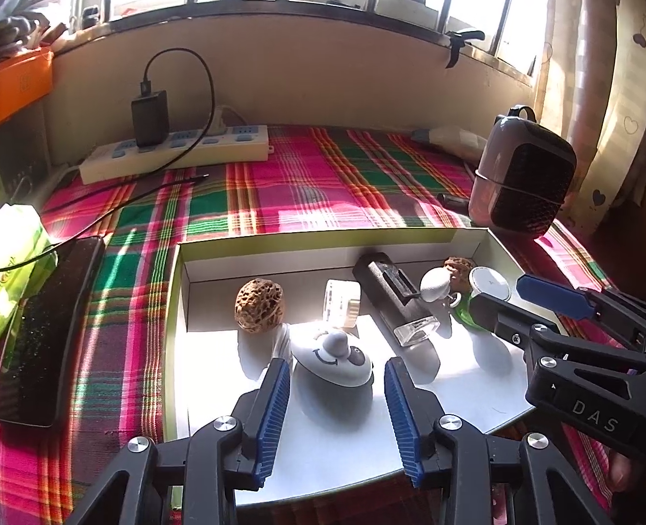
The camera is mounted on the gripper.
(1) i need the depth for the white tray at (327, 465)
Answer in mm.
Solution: 119 mm.
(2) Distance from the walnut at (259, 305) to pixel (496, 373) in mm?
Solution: 157 mm.
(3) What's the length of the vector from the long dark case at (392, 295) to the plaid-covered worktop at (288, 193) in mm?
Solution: 158 mm.
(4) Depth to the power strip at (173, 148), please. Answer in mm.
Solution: 308 mm.
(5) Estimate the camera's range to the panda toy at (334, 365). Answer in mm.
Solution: 137 mm.
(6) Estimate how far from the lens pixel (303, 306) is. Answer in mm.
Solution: 189 mm.
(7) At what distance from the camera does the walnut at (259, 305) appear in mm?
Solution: 154 mm.
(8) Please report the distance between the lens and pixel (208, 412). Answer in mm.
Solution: 130 mm.
